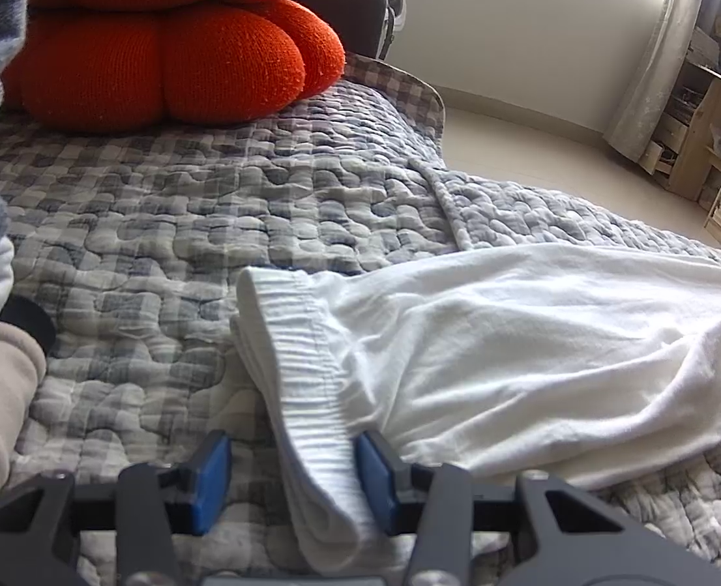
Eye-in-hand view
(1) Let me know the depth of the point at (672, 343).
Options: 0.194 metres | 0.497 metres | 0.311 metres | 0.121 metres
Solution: 0.194 metres
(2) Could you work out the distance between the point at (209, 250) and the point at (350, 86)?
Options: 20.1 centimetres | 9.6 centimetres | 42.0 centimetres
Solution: 42.0 centimetres
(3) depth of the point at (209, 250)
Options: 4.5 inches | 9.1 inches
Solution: 9.1 inches
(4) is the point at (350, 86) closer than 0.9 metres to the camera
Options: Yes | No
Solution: Yes
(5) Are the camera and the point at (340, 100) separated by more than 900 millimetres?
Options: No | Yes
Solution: No
